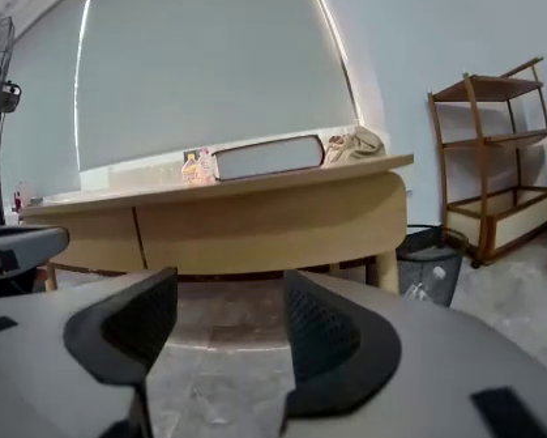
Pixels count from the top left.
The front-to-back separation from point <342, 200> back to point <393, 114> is forty-six centimetres.
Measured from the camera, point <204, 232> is twenty-six centimetres away.
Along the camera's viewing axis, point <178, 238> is twenty-six centimetres out.
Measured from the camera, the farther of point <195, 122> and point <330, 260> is point <195, 122>.
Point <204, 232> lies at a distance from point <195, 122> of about eighty-three centimetres.
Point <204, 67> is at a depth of seventy-eight centimetres.
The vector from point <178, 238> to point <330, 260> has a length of twenty-two centimetres.
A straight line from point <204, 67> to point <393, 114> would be ninety-five centimetres long.
